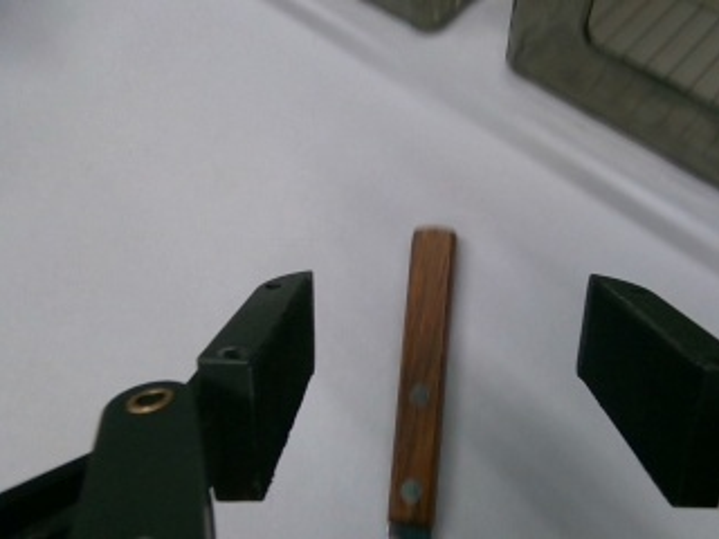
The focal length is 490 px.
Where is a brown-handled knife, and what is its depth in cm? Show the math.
Location: (419, 432)
Edges: (401, 382), (444, 386)
Size in pixels = √((444 − 401)² + (386 − 382)²) = 43 px
Physical size ≈ 1.4 cm
Distance = focal length × physical size / size in pixels = 490 × 1.4 / 43 = 16.0 cm
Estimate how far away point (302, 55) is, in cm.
23.5
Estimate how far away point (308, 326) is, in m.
0.095
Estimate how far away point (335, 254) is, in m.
0.187
